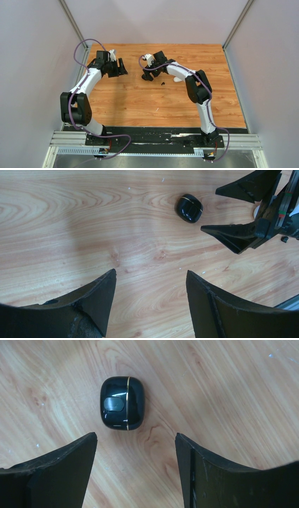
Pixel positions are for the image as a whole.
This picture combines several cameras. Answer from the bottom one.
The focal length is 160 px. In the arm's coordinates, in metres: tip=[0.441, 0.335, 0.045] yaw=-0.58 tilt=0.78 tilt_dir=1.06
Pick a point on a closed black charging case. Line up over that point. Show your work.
Closed black charging case: at (122, 403)
Going straight down, the gripper lands at: (136, 431)
Error right in the image ≈ -0.011 m
Error up in the image ≈ 0.033 m
Image right, in the arm's axes = (cos(yaw), sin(yaw)) = (cos(-0.58), sin(-0.58)) = (0.836, -0.548)
Image up, in the arm's axes = (-sin(yaw), cos(yaw)) = (0.548, 0.836)
Move = error right × image right + error up × image up = -0.011 × (0.836, -0.548) + 0.033 × (0.548, 0.836) = (0.009, 0.034) m
Target = tip + move = (0.441, 0.335) + (0.009, 0.034) = (0.450, 0.369) m
Distance to move = √(0.009² + 0.034²) = 0.035 m
Lined up before the move (within 0.02 m)? 0.035 ≥ 0.02, so no
